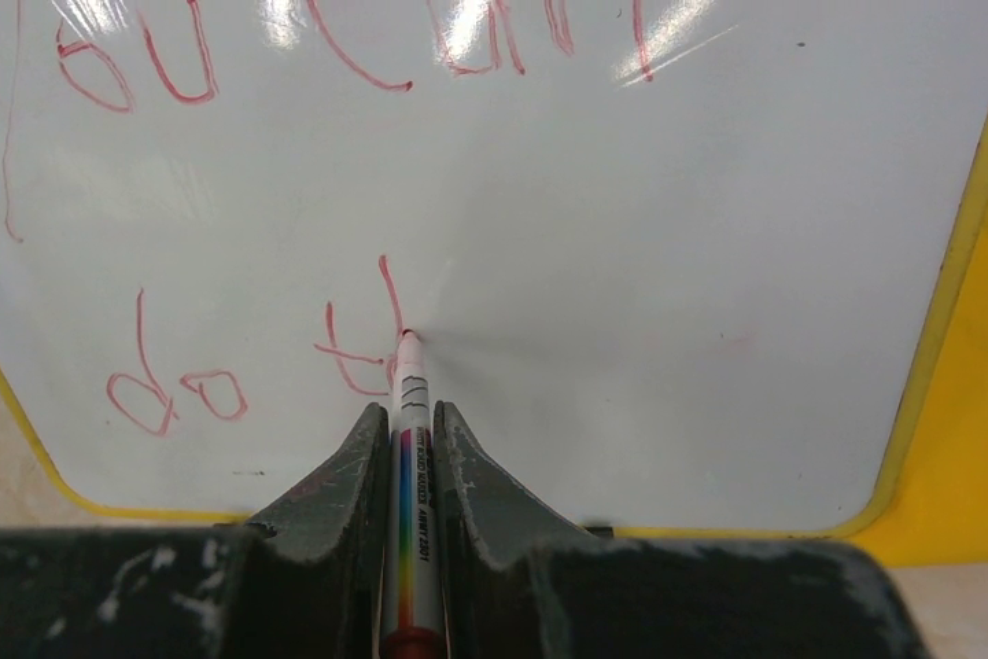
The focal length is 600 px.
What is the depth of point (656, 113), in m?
0.158
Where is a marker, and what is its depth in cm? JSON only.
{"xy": [413, 611], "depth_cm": 8.5}
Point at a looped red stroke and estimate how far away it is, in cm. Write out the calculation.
Pixel: (191, 380)
Edges: (200, 372), (243, 414)
Span in the image = sqrt((243 - 200)**2 + (414 - 372)**2) = 60 px
Physical span ~ 2.4 cm
Depth = focal length * physical span / span in the image = 600 * 2.4 / 60 = 24.0 cm
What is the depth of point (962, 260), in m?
0.162
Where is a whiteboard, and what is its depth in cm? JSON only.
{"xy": [631, 186], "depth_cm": 16.8}
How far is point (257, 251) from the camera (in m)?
0.201
